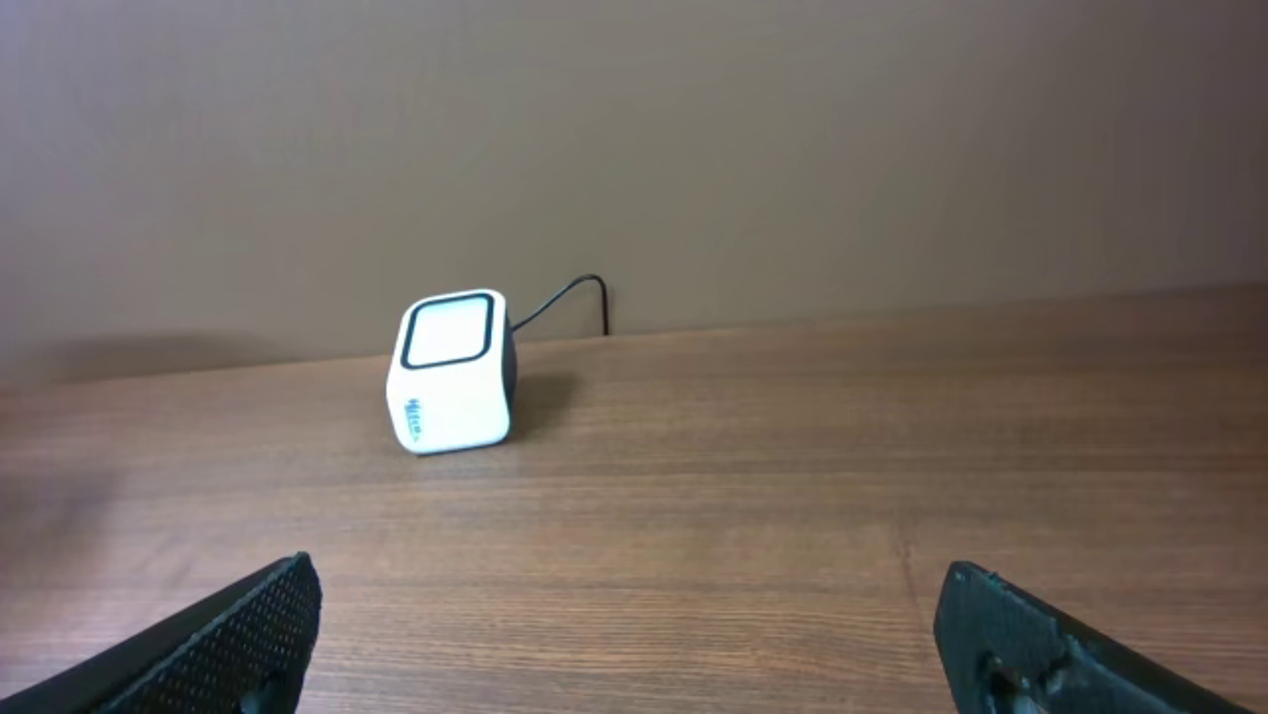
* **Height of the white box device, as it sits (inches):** 3.4
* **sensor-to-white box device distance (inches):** 18.8
